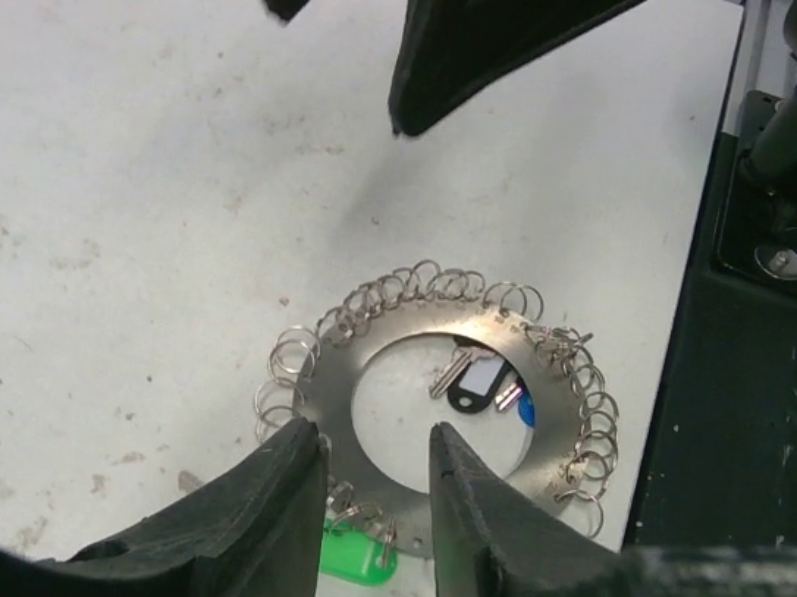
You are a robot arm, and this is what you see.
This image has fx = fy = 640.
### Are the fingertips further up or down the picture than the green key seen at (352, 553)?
The fingertips are further up in the picture.

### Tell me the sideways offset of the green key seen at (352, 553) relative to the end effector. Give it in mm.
My estimate is 12 mm to the left.

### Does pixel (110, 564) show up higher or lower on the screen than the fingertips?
Pixel (110, 564) is lower in the picture.

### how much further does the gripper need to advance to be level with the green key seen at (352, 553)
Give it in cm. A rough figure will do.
It's 2 cm.

